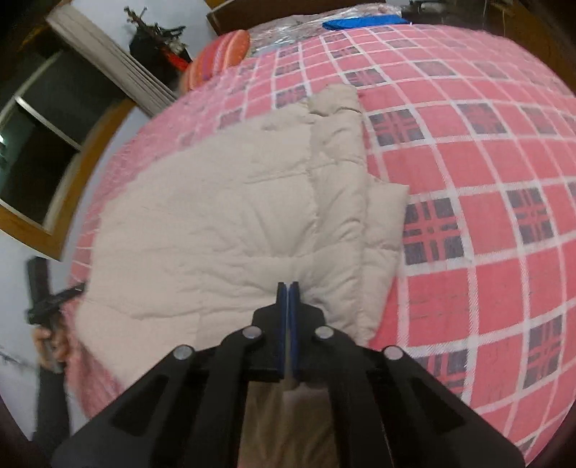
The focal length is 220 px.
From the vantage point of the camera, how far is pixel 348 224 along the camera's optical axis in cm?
12.0

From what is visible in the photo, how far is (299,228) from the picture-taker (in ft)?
0.471

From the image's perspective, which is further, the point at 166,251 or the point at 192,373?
the point at 166,251

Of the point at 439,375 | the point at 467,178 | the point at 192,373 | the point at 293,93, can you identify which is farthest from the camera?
the point at 293,93

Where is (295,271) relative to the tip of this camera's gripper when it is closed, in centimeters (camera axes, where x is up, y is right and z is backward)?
(1.7, 0.2, -0.4)

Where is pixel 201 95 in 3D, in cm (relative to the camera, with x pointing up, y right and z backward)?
(34.8, -21.6, -42.1)

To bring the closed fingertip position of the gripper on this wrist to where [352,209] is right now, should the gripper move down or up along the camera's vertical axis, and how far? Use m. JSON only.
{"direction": "up", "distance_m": 0.054}

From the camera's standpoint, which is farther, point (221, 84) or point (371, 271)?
point (221, 84)

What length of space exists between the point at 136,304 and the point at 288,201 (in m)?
0.179

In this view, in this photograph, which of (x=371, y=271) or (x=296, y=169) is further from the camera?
(x=296, y=169)

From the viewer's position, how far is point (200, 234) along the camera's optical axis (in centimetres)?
18.4

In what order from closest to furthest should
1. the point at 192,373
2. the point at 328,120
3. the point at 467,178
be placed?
the point at 192,373 → the point at 467,178 → the point at 328,120

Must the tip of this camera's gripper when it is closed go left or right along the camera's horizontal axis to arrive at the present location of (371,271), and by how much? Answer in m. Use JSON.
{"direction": "right", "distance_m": 0.043}

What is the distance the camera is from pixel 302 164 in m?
0.169

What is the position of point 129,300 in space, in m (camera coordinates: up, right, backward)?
(-0.065, -0.172, -0.183)

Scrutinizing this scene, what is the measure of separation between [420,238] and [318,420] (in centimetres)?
12.6

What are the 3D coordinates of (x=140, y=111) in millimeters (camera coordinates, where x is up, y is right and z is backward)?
(1164, -1357, -1416)

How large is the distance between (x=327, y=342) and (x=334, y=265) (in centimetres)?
4.9

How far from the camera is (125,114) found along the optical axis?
129.0 centimetres

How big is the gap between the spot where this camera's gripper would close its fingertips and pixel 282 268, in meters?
0.021

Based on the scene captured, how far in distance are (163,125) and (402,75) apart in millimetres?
558

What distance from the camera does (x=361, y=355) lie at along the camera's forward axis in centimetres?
6.6

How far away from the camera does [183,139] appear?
348mm

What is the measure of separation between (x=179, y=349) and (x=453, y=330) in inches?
5.73

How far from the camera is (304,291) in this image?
0.124 m

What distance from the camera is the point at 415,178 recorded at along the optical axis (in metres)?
0.147

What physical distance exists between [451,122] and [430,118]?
0.022 m
